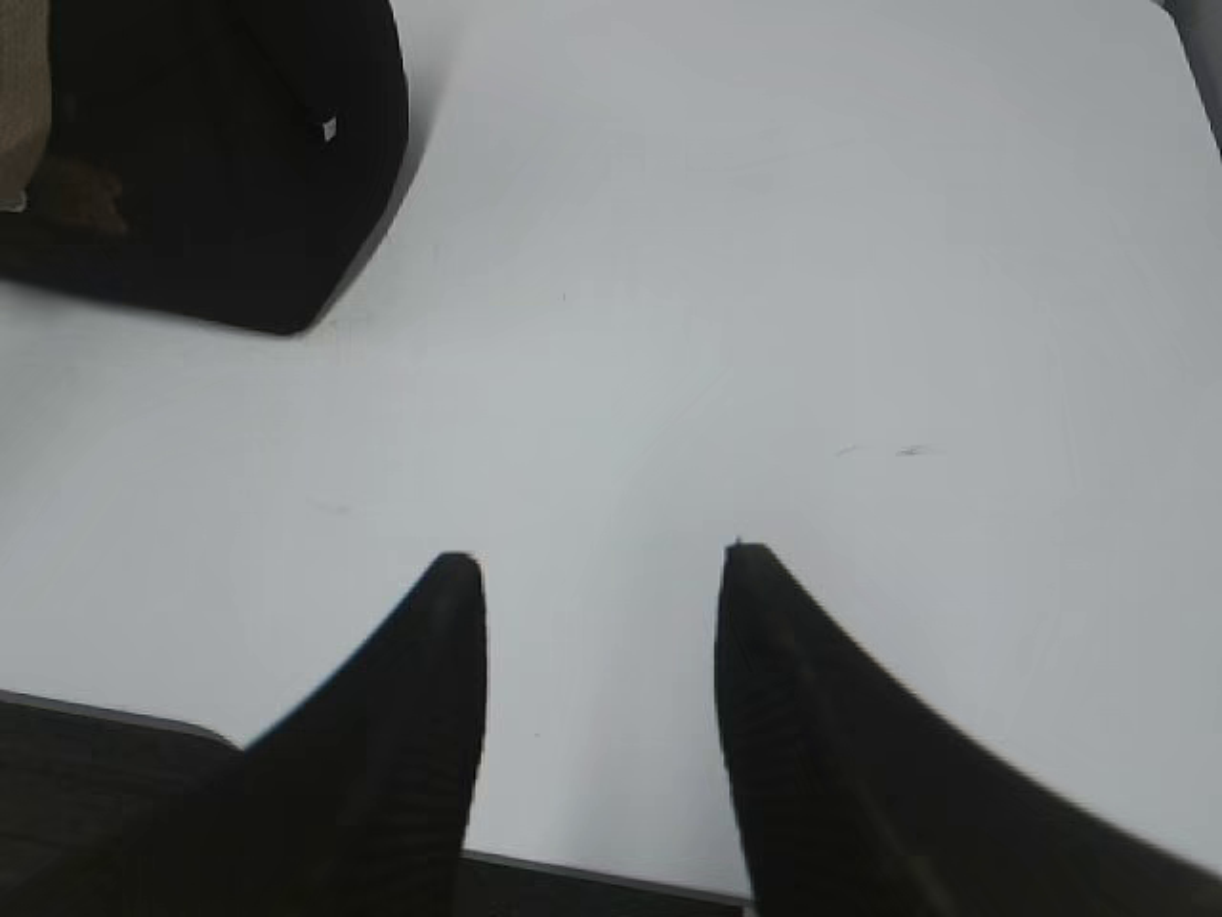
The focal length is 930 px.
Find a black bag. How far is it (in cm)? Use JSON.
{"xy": [209, 153], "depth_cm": 36.9}
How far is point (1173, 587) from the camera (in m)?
0.368
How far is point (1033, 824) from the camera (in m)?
0.066
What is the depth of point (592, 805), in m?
0.314
